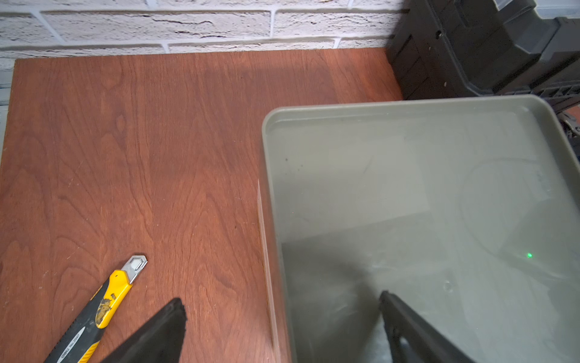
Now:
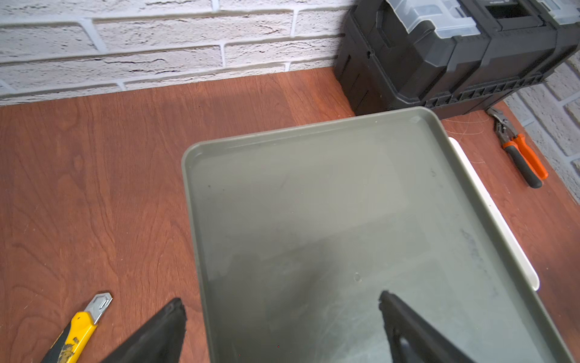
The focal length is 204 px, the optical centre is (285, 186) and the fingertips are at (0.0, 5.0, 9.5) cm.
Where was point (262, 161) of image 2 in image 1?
[345, 139]
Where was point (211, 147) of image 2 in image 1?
[292, 115]
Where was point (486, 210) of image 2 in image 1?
out of view
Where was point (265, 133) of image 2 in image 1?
[351, 106]
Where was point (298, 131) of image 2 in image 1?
[387, 108]
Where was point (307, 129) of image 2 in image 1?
[398, 107]
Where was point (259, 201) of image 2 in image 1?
[340, 184]
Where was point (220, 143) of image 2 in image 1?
[302, 111]
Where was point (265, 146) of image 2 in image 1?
[349, 121]
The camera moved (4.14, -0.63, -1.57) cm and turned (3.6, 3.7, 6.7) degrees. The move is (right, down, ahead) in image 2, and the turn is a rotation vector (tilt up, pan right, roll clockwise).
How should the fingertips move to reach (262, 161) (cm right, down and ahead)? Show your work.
In image 1: (345, 139)
Lens distortion: small
With the camera's turn undone = (345, 139) rotated by (-3.6, -3.7, -6.7) degrees = (325, 147)
Parallax in x = 325 - 262 = 63 px
Pixels from centre = 325 - 285 = 40 px
Depth = (focal length * move right - pixels from centre * move ahead) / parallax = (204 * 4.14 - 40 * (-1.57)) / 63 = (844.56 - (-62.8)) / 63 = 907.36 / 63 = 14.4 cm
Right of the camera = (x - centre x) * depth / focal length = (262 - 285) * 14.4 / 204 = -1.6 cm
Down from the camera = (y - centre y) * depth / focal length = (161 - 186) * 14.4 / 204 = -1.8 cm
From the fingertips = (right, down, depth) - fingertips = (-1.6, -1.8, 14.4) - (0.0, 5.0, 9.5) = (-1.6, -6.8, 4.9) cm
Would closing now pinch that exact spot? no
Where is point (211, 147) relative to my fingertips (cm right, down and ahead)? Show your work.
In image 1: (292, 115)
Lens distortion: small
With the camera's turn undone = (292, 115) rotated by (-3.6, -3.7, -6.7) degrees = (271, 129)
Parallax in x = 271 - 211 = 60 px
Pixels from centre = 271 - 285 = -14 px
Depth = (focal length * move right - pixels from centre * move ahead) / parallax = (204 * 4.14 - (-14) * (-1.57)) / 60 = (844.56 - 21.98) / 60 = 822.58 / 60 = 13.7 cm
Right of the camera = (x - centre x) * depth / focal length = (211 - 285) * 13.7 / 204 = -5.0 cm
Down from the camera = (y - centre y) * depth / focal length = (147 - 186) * 13.7 / 204 = -2.6 cm
From the fingertips = (right, down, depth) - fingertips = (-5.0, -2.6, 13.7) - (0.0, 5.0, 9.5) = (-5.0, -7.6, 4.2) cm
Would closing now pinch that exact spot? no
